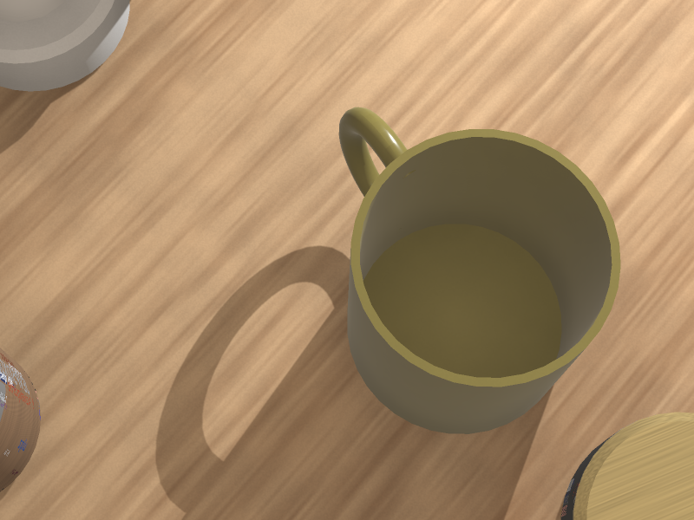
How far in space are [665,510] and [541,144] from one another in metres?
0.143

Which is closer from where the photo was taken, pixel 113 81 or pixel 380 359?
pixel 380 359

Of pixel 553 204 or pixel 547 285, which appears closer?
pixel 553 204

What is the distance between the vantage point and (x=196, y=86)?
540 millimetres

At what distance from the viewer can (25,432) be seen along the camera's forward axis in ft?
1.543

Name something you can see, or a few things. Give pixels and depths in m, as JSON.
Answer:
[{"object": "mug", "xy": [472, 271], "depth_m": 0.513}]

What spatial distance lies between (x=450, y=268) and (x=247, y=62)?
12.7cm

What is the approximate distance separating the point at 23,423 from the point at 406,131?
0.199 m

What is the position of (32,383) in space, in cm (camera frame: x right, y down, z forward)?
(-12.5, 4.9, 49.5)

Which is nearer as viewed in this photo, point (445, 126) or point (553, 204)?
point (553, 204)

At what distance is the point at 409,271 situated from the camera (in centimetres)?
51.3

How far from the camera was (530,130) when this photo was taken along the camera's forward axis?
536 mm

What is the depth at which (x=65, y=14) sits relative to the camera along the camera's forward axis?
511 millimetres

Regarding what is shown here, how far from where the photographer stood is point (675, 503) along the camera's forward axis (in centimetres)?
45.6

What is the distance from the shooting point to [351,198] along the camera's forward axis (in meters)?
0.526

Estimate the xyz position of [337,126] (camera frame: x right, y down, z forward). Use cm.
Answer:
(-0.4, -5.7, 53.5)

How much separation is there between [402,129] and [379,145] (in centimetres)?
9.6

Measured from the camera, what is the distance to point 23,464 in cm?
48.3
